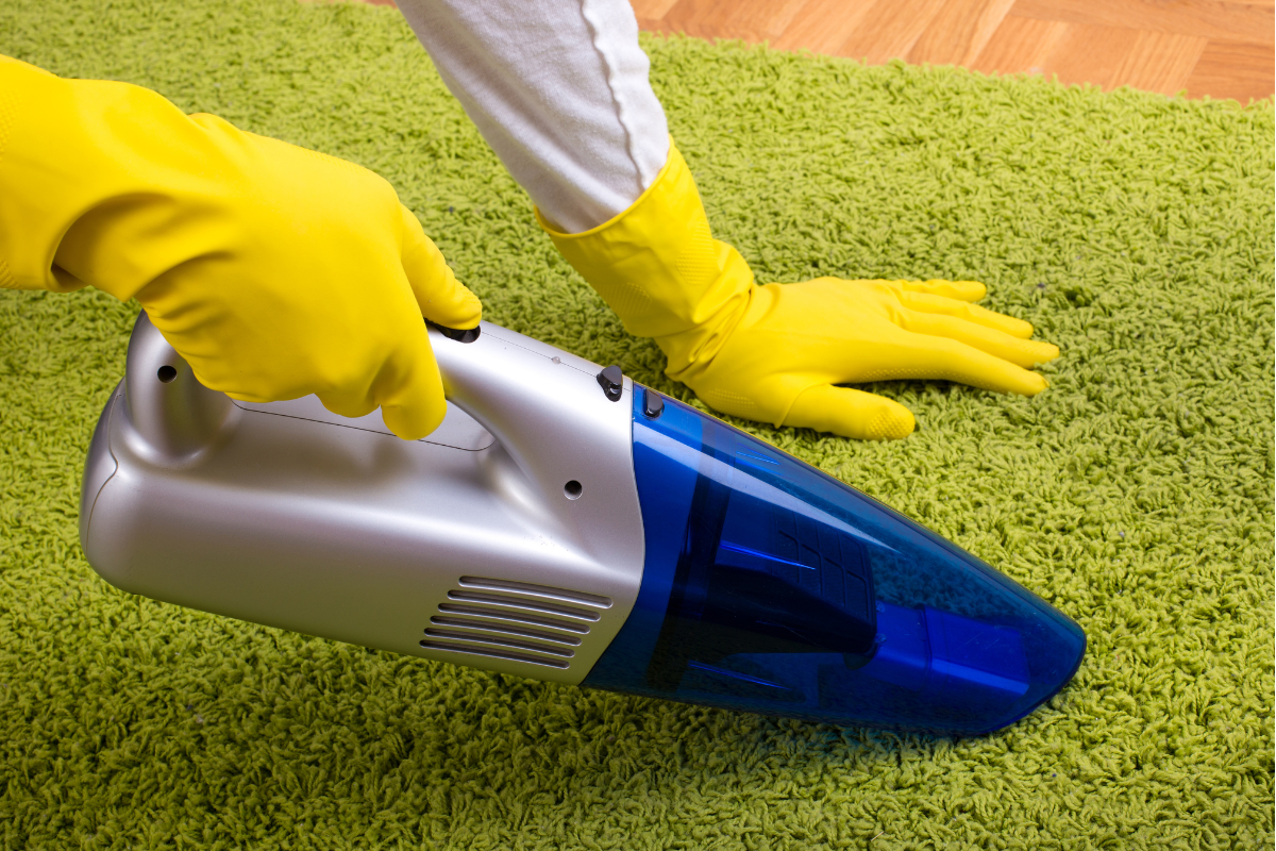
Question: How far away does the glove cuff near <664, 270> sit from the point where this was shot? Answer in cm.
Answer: The glove cuff near <664, 270> sits about 64.7 cm away.

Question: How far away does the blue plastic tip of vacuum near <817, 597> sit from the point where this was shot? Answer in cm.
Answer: The blue plastic tip of vacuum near <817, 597> sits about 52.6 cm away.

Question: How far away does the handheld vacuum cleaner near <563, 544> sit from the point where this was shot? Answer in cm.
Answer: The handheld vacuum cleaner near <563, 544> sits about 50.5 cm away.

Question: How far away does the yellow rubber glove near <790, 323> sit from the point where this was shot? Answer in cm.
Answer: The yellow rubber glove near <790, 323> sits about 69.0 cm away.

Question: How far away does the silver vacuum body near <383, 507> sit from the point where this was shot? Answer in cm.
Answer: The silver vacuum body near <383, 507> sits about 49.4 cm away.

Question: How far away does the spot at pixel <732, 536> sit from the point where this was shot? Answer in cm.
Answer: The spot at pixel <732, 536> sits about 51.9 cm away.

